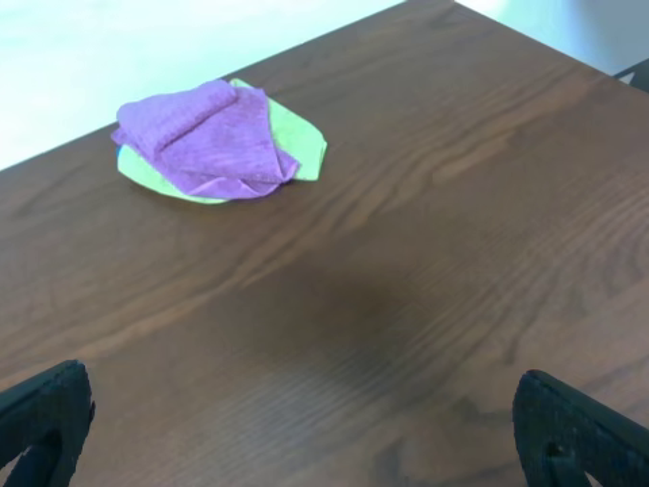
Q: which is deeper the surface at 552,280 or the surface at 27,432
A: The surface at 552,280
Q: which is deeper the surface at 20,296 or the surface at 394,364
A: The surface at 20,296
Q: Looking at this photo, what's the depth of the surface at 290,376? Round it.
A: 35 cm
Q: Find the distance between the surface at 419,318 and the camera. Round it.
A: 37 cm
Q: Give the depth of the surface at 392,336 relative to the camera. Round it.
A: 36 cm
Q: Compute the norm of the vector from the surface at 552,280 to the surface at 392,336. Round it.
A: 15 cm
